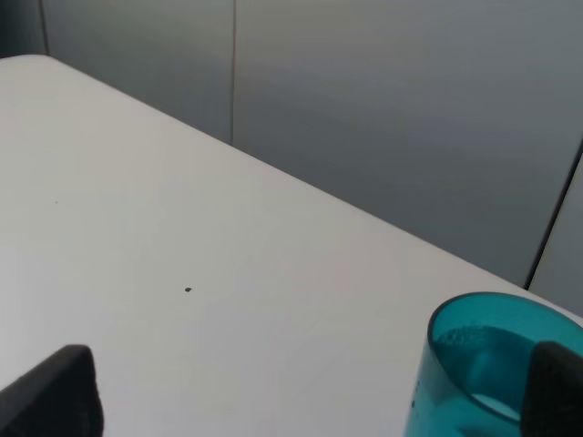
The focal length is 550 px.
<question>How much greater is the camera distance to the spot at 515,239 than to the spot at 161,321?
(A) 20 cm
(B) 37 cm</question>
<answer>(A)</answer>
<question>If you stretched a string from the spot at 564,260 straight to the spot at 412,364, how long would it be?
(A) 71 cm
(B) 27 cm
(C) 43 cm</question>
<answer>(B)</answer>
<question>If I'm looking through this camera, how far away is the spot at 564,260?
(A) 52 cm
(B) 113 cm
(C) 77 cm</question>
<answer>(A)</answer>
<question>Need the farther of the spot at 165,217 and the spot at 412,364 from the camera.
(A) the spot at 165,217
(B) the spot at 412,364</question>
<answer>(A)</answer>
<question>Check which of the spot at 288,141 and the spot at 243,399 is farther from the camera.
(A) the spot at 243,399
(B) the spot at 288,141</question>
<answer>(B)</answer>
